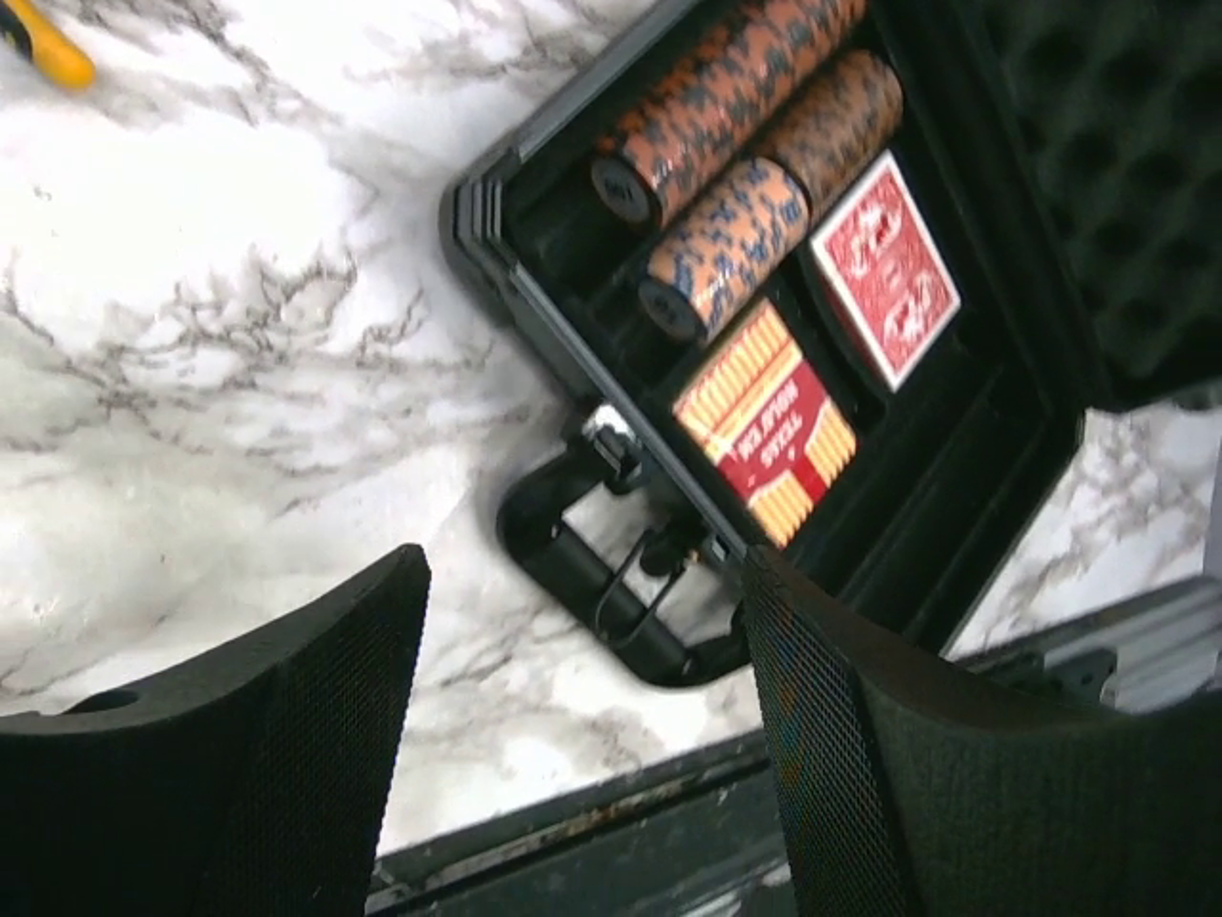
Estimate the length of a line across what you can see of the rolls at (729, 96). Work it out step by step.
Actual size ≈ 3.6 cm
Endpoints: (689, 56), (759, 126)
Size in the image = sqrt((759 - 689)^2 + (126 - 56)^2) = 99 px
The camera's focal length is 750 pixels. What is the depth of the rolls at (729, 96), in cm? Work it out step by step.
Distance = focal length * actual size / size in the image = 750 * 3.6 / 99 = 27.3 cm
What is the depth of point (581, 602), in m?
0.297
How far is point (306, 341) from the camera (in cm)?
24.9
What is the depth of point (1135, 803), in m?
0.043
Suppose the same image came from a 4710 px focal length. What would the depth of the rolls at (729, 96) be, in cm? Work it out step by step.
Distance = focal length * actual size / size in the image = 4710 * 3.6 / 99 = 171.3 cm
